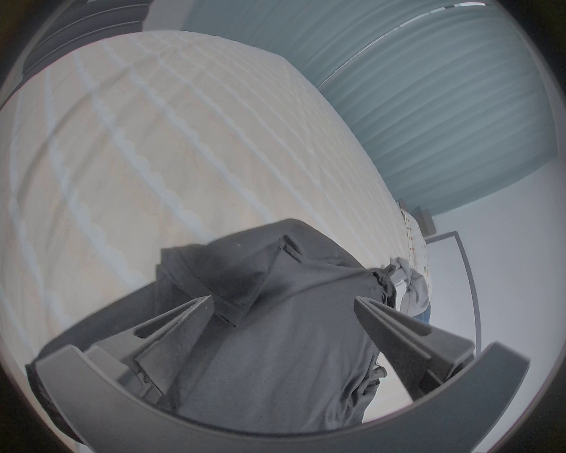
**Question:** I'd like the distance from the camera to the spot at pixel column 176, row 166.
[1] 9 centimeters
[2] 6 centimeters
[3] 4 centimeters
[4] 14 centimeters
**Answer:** [4] 14 centimeters

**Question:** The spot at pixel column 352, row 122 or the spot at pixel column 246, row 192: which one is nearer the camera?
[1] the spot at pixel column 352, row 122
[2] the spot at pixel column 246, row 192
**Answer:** [2] the spot at pixel column 246, row 192

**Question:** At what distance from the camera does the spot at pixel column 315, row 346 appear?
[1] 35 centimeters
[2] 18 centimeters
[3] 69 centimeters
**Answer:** [2] 18 centimeters

